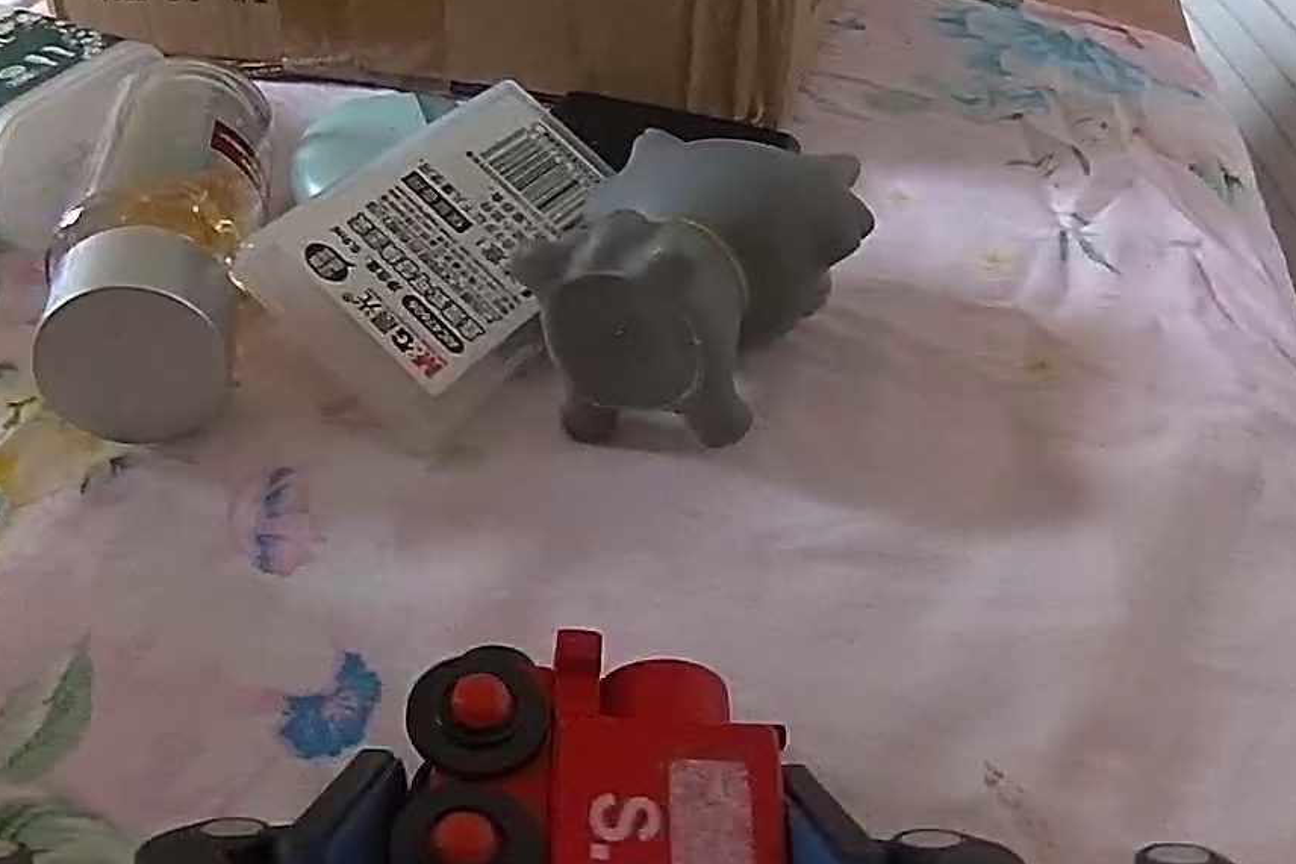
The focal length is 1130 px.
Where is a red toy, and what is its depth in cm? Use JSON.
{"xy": [586, 848], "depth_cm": 11.8}
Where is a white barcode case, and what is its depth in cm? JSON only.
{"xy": [392, 280], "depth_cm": 21.5}
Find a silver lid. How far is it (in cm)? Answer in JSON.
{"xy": [140, 315], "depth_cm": 19.0}
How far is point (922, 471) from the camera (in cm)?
21.4
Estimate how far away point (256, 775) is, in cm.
16.8
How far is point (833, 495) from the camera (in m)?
0.209
